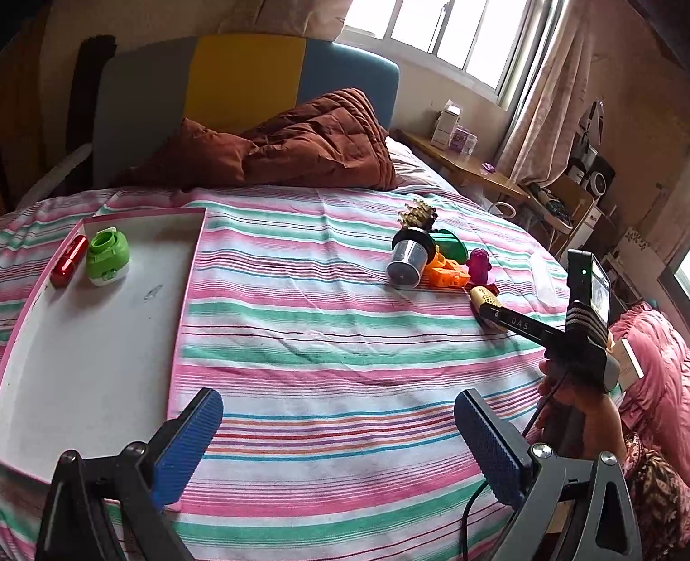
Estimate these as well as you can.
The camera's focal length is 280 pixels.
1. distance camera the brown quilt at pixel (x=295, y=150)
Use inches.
The depth is 16.6 inches.
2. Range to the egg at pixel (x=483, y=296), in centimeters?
Looks like 32.7 centimeters.
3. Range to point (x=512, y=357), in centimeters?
It's 28.5 centimeters away.
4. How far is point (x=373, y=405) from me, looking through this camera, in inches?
That's 7.9 inches.
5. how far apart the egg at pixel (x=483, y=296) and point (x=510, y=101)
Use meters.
~1.723 meters
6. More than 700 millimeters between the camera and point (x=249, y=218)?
no
